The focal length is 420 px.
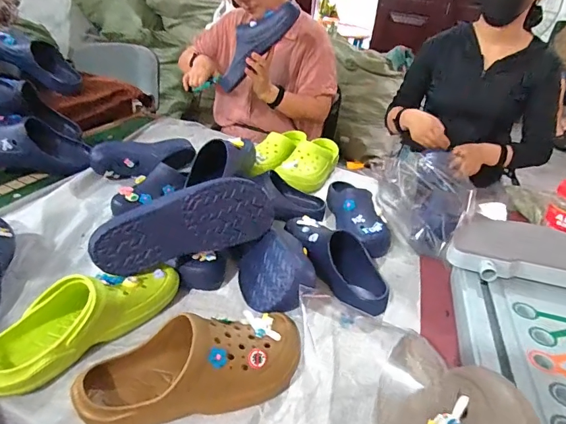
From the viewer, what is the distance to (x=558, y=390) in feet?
1.796

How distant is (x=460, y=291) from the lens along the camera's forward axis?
73.8 centimetres

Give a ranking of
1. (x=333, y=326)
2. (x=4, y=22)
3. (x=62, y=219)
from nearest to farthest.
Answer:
1. (x=333, y=326)
2. (x=62, y=219)
3. (x=4, y=22)

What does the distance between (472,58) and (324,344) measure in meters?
1.016

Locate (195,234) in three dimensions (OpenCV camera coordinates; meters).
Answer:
(-0.145, 0.038, 0.691)

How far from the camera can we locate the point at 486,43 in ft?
3.922

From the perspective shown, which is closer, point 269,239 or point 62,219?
point 269,239

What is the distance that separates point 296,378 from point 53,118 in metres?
0.865

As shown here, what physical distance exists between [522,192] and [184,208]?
96.8 cm

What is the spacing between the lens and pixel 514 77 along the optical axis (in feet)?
3.975

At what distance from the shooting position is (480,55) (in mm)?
1224

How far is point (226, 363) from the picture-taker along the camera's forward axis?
0.541 m

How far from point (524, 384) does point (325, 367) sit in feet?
0.871

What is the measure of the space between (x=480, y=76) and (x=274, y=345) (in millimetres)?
1080

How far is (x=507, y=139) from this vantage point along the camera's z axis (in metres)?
1.334

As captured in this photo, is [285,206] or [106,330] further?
[285,206]

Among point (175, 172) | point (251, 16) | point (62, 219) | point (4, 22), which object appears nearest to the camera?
point (62, 219)

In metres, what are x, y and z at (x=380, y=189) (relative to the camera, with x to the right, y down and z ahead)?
(0.269, -0.061, 1.154)

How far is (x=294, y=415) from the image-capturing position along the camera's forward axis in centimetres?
55.8

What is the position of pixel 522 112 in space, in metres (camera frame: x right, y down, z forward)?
(0.748, -0.311, 1.303)

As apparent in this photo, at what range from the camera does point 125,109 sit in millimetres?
1444

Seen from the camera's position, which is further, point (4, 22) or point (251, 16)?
point (4, 22)

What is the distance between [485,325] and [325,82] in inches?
39.12
